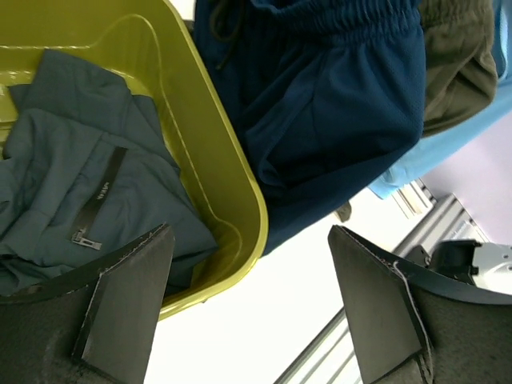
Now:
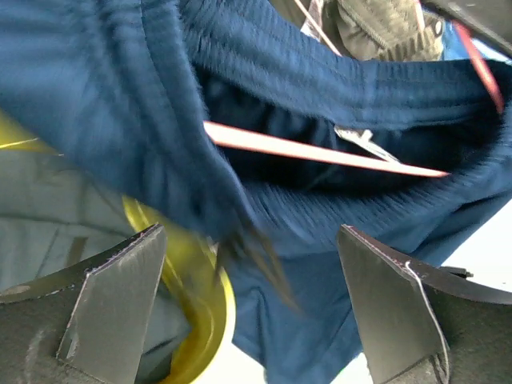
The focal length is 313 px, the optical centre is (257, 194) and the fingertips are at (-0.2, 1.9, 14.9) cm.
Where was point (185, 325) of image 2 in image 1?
[211, 242]
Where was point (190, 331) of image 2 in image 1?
[215, 249]
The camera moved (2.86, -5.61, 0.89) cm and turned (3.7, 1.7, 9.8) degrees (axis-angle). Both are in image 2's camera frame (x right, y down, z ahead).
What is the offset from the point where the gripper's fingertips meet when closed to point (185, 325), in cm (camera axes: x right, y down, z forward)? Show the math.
Match in image 1: (211, 242)
Lens distortion: small
Without the rotation = (211, 242) rotated by (-3.7, -1.7, -9.8) degrees = (212, 271)
Parallax in y = 271 − 325 = -54 px
Pixels from centre = 271 − 194 = 77 px
Depth = (focal length × move down − pixels from centre × move ahead) ÷ parallax = (313 × (-5.61) − 77 × 0.89) ÷ (-54) = (-1755.93 − 68.53) ÷ (-54) = -1824.46 ÷ (-54) = 33.8 cm
Right of the camera = (x − centre x) × depth ÷ focal length = (185 − 257) × 33.8 ÷ 313 = -7.8 cm
Down from the camera = (y − centre y) × depth ÷ focal length = (325 − 194) × 33.8 ÷ 313 = 14.1 cm
From the fingertips = (right, down, depth) − fingertips = (-7.8, 14.1, 33.8) − (-0.2, 1.9, 14.9) = (-7.6, 12.2, 18.9) cm
Between the fingers? no
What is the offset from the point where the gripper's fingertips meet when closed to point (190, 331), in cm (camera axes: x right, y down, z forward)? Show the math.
Match in image 1: (215, 249)
Lens distortion: small
Without the rotation = (215, 249) rotated by (-3.7, -1.7, -9.8) degrees = (217, 278)
Parallax in y = 278 − 331 = -53 px
Pixels from centre = 278 − 194 = 84 px
Depth = (focal length × move down − pixels from centre × move ahead) ÷ parallax = (313 × (-5.61) − 84 × 0.89) ÷ (-53) = (-1755.93 − 74.76) ÷ (-53) = -1830.69 ÷ (-53) = 34.5 cm
Right of the camera ≈ -7.5 cm
Down from the camera ≈ 15.2 cm
From the fingertips = (right, down, depth) − fingertips = (-7.5, 15.2, 34.5) − (-0.2, 1.9, 14.9) = (-7.3, 13.3, 19.6) cm
Between the fingers? no
